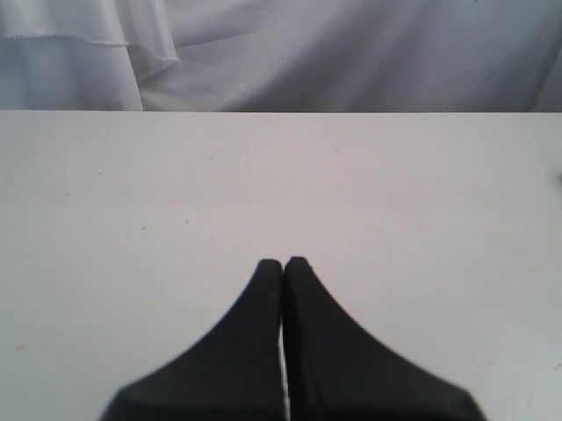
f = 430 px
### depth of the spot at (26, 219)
Approx. 43.9 cm.

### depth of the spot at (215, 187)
Approx. 49.1 cm.

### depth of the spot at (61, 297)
Approx. 35.2 cm.

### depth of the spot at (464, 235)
Approx. 42.0 cm.

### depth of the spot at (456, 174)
Approx. 51.7 cm.

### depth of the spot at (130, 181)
Approx. 50.0 cm.

